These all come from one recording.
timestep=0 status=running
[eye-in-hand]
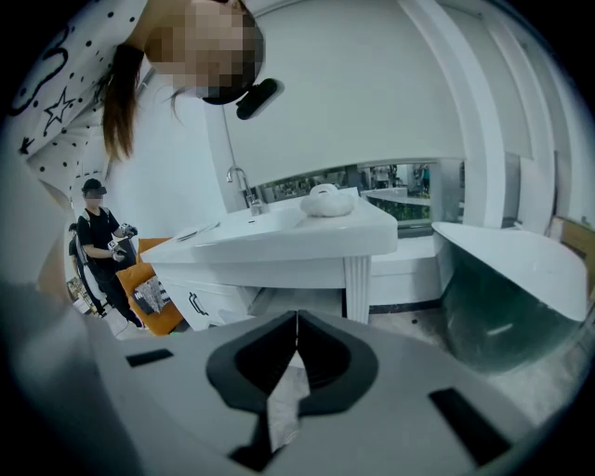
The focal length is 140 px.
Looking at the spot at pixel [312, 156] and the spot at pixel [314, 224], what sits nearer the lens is the spot at pixel [314, 224].
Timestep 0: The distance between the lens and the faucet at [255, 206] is 69.3 centimeters.
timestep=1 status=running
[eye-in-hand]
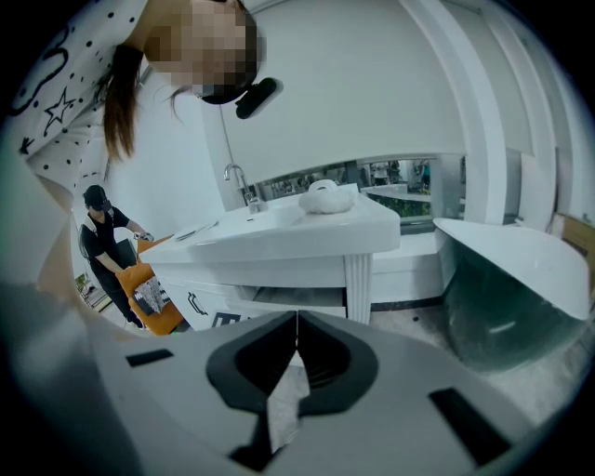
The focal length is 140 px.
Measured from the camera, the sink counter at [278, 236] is 21.1 centimeters away.
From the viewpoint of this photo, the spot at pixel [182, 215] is 93.5 centimeters away.
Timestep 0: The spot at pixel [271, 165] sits 82.5 centimeters from the camera.
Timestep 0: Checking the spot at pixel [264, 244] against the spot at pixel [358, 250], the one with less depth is the spot at pixel [358, 250].
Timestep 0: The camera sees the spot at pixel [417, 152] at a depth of 58.5 centimeters.
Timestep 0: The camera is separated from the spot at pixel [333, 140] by 68.8 centimeters.
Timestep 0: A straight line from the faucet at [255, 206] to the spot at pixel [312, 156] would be 44.3 centimeters long.
